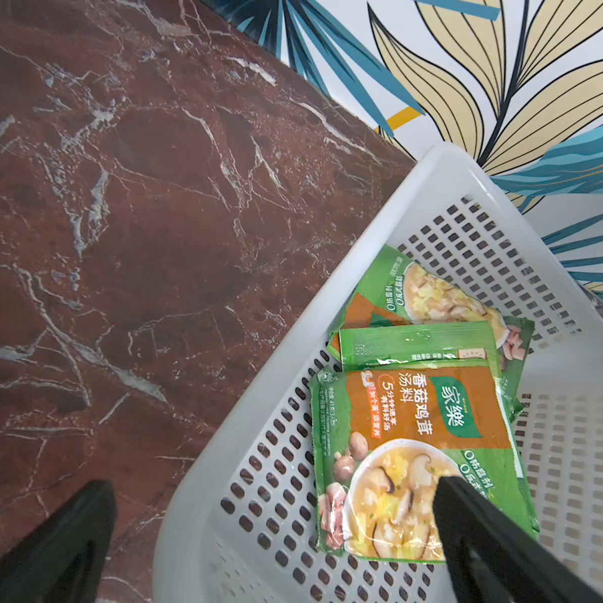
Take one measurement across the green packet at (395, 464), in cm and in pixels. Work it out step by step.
Real size ≈ 15.2 cm
Edge pixels: (315, 472), (517, 453)
Apparent size = √((517 - 315)² + (472 - 453)²) = 203 px
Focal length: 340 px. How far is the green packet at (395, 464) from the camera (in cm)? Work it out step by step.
Depth = focal length · real size / apparent size = 340 · 15.2 / 203 = 25.5 cm
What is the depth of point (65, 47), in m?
0.27
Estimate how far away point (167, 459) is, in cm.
20.7
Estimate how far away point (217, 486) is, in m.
0.12
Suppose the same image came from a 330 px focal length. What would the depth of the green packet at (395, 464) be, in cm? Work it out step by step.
Depth = focal length · real size / apparent size = 330 · 15.2 / 203 = 24.7 cm
